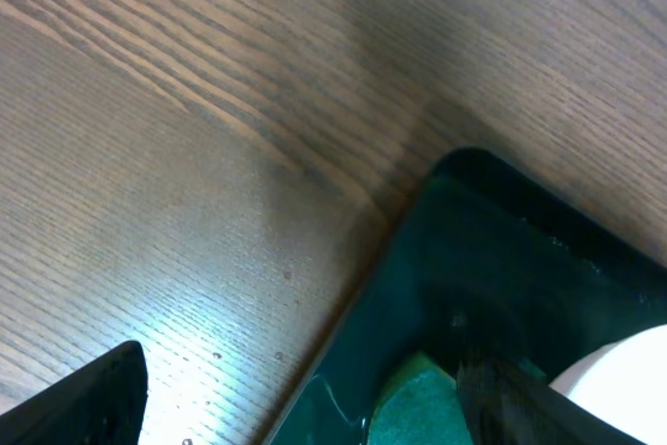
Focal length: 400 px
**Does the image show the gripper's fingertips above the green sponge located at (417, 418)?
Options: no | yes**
yes

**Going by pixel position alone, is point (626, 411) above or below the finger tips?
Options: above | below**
below

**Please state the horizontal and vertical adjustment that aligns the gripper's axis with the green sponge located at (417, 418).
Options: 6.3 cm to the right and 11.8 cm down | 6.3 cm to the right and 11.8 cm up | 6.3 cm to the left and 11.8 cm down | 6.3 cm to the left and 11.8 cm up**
6.3 cm to the right and 11.8 cm down

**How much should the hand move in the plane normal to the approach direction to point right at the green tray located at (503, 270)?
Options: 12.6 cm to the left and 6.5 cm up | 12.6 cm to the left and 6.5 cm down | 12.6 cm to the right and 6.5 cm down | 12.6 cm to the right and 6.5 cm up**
12.6 cm to the right and 6.5 cm down

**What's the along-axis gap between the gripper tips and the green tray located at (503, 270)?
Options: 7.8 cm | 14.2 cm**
14.2 cm

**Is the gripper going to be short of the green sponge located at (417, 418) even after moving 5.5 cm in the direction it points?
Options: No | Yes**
Yes

